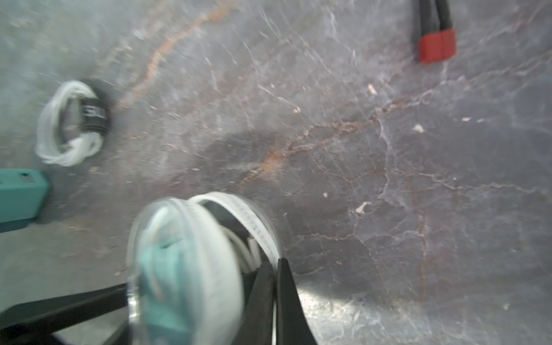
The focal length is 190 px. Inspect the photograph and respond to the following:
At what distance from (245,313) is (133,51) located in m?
0.182

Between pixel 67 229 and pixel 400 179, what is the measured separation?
10.08 inches

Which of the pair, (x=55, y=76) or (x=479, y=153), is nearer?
(x=479, y=153)

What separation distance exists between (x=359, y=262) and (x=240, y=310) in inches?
2.59

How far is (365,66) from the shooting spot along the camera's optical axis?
105mm

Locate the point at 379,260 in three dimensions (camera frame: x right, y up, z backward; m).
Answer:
(0.058, -0.047, -0.103)

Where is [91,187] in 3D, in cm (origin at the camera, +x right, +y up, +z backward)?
(-14.8, -1.5, -15.9)

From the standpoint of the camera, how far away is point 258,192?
0.396ft

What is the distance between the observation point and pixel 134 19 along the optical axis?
148 millimetres

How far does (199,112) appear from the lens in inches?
5.21

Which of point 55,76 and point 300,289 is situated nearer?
point 300,289

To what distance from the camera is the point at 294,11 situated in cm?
11.6

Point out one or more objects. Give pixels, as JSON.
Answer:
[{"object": "coiled white cable", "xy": [72, 123]}, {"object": "loose teal charger", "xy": [21, 194]}]

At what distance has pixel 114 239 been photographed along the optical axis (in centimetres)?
15.2

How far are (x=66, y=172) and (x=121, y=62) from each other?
10.2 cm

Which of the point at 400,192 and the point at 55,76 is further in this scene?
the point at 55,76

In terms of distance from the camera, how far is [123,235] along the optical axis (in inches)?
5.88

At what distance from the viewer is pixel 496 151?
3.56 inches
